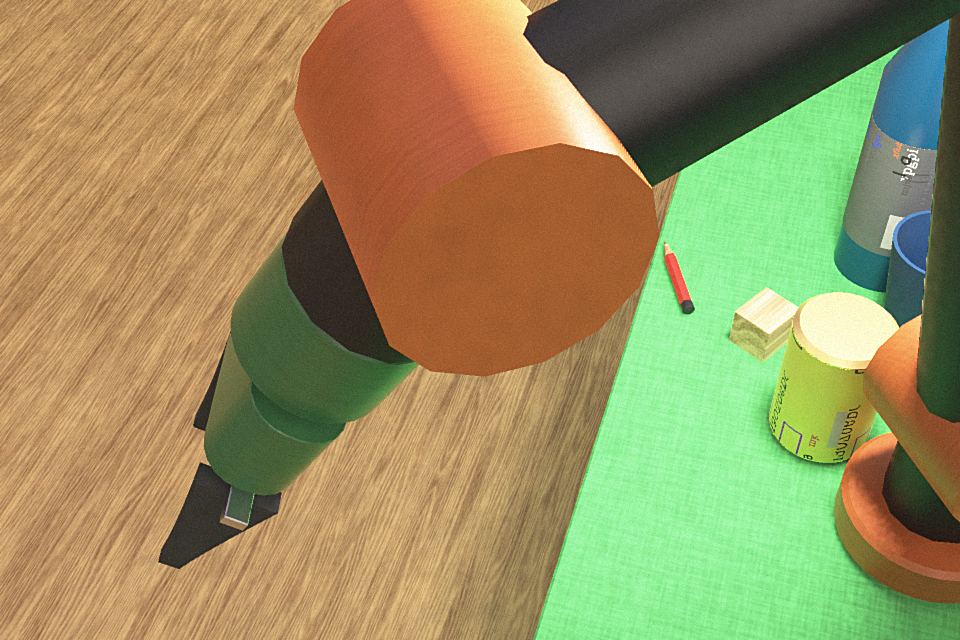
Input: depth from camera for the block @ (763, 324)
Measure in m.
Output: About 1.006m
Input: what is distance of the point at (242, 419) to the camera
Measure in m.
Output: About 0.509m
Input: depth from camera for the can @ (828, 377)
Measure in m.
Output: About 0.887m
Input: From the can @ (828, 377), how far is the point at (392, 179)? Measure in m.
Output: About 0.564m
Input: Which one is more distant from the lens: the pencil @ (678, 281) or the point at (392, 179)?
Output: The pencil @ (678, 281)
Input: Guess how far the point at (845, 192) is from the lens. Measure in m.
Output: About 1.170m
